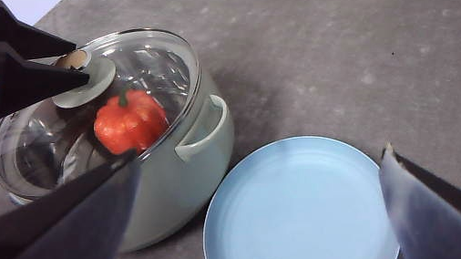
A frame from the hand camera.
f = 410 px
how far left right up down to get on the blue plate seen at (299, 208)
Approximately 4.2 cm right and 21.5 cm down.
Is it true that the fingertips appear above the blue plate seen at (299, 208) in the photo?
Yes.
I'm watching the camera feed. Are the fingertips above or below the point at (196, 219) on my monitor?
In the photo, the fingertips are above the point at (196, 219).
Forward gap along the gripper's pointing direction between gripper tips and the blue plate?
Estimated 24.5 cm.
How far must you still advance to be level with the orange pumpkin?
30.2 cm.
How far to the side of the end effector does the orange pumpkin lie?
That's 14.4 cm left.
